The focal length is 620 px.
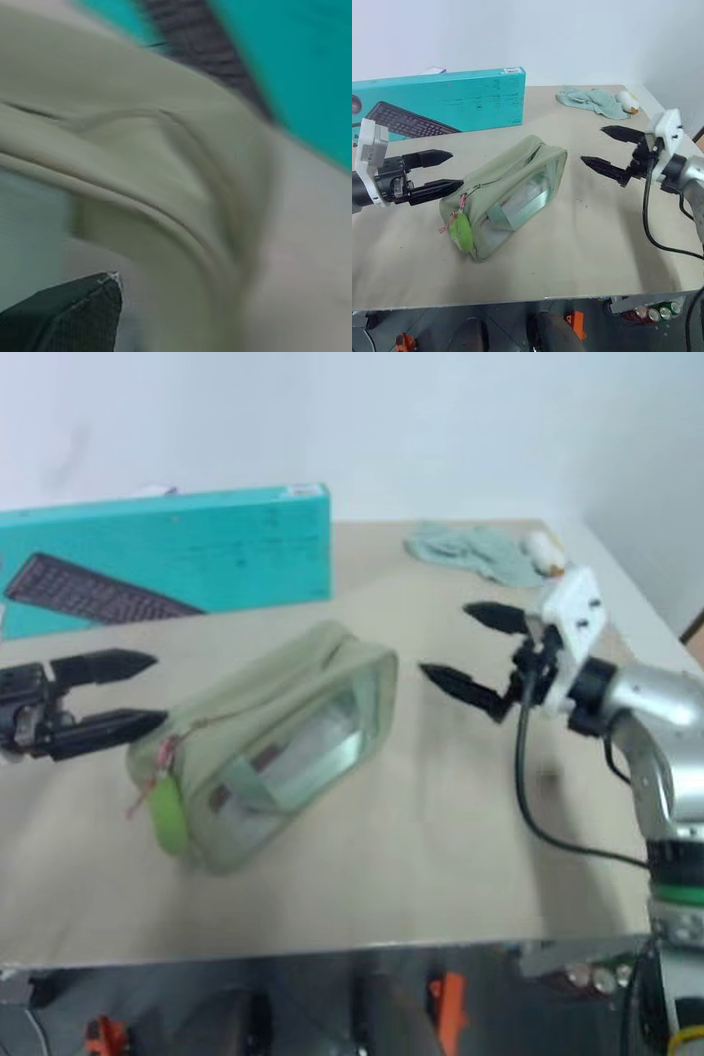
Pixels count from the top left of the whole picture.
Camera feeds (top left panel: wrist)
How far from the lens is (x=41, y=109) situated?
0.551ft

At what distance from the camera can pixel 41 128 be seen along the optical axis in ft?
0.50

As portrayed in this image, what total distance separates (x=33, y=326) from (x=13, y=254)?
0.254 feet

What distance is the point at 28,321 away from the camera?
0.253ft

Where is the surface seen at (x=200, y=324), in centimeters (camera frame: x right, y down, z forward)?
(0.6, 3.6, 14.9)

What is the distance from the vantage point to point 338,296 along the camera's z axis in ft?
1.10

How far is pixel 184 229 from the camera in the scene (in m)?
0.14

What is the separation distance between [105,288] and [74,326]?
1.5 cm

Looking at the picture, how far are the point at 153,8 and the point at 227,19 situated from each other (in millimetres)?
93

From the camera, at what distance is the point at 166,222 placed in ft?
0.46

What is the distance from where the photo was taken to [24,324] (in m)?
0.08

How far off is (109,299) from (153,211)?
4.3cm

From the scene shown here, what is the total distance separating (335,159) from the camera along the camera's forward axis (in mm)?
467

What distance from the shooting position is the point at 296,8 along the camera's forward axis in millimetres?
459

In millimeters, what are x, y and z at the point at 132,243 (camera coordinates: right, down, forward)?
(-10, 16, 144)

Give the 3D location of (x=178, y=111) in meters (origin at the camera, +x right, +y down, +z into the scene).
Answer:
(0.001, -0.018, 0.175)

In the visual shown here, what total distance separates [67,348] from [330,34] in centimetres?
40.3
